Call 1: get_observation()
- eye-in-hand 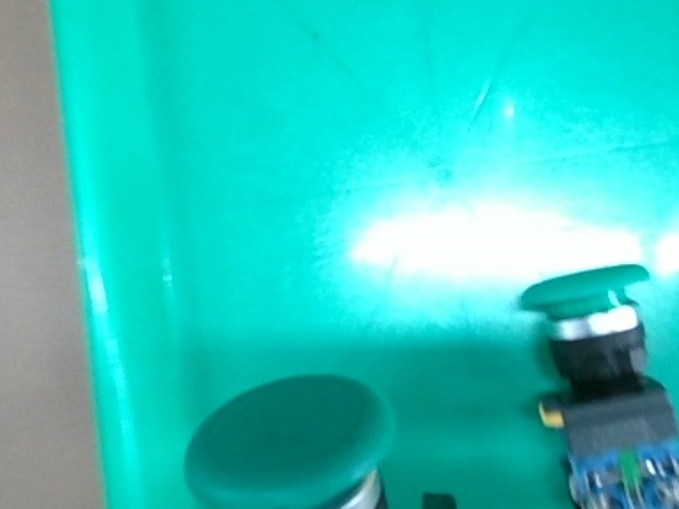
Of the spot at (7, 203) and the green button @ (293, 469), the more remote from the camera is the spot at (7, 203).
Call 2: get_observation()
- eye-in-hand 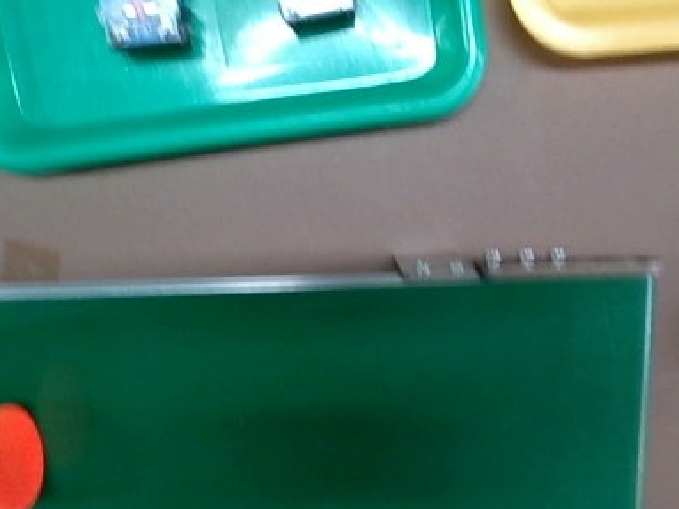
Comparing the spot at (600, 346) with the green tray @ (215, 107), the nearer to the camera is the spot at (600, 346).
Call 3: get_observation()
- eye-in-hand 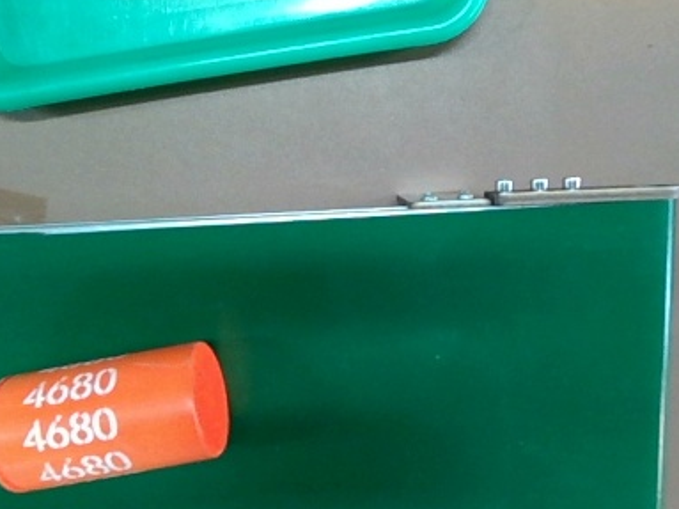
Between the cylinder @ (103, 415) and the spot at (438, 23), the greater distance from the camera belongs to the spot at (438, 23).
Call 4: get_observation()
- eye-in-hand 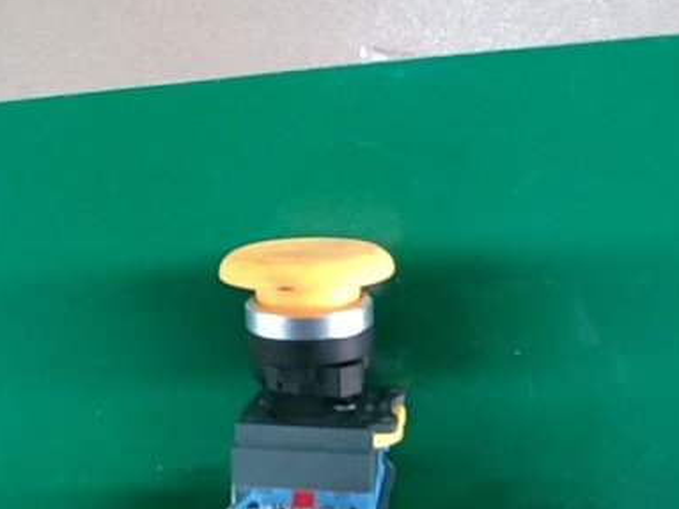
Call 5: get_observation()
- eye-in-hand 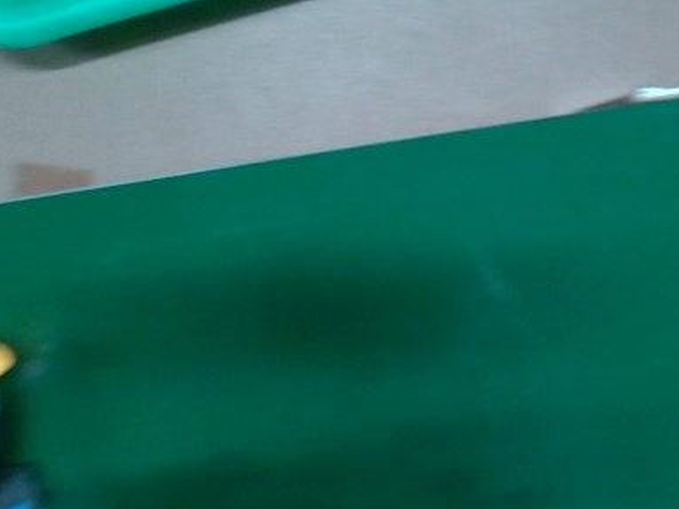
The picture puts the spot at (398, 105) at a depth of 25.5cm.
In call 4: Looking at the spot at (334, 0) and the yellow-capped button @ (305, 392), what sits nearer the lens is the yellow-capped button @ (305, 392).
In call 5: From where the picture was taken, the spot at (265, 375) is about 19.6cm away.
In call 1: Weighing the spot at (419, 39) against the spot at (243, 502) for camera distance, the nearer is the spot at (243, 502).
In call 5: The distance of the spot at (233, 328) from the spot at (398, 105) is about 10.9cm.
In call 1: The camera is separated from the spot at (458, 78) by 24.1cm.
